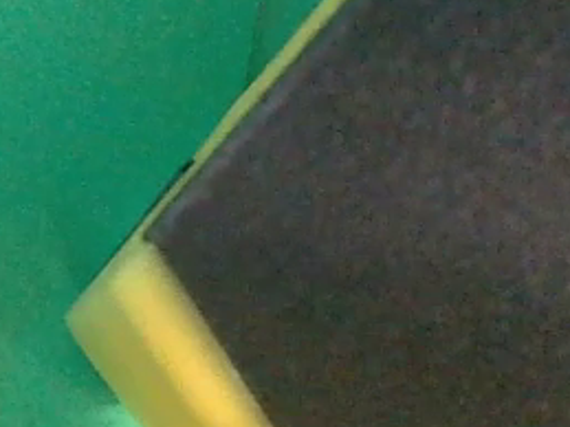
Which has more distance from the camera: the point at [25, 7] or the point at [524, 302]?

Farther: the point at [25, 7]

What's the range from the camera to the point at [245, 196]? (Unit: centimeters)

That's 4.5 cm.

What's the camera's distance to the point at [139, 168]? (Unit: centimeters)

Close to 8.8 cm.

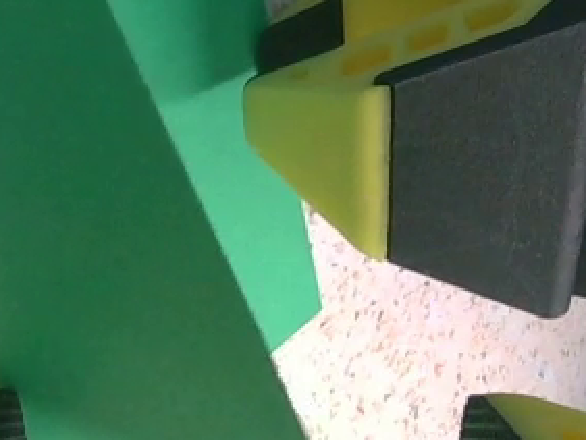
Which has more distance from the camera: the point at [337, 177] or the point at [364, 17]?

Farther: the point at [364, 17]

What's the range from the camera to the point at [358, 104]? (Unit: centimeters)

That's 13.5 cm.

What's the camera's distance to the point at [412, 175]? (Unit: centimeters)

Close to 14.1 cm.

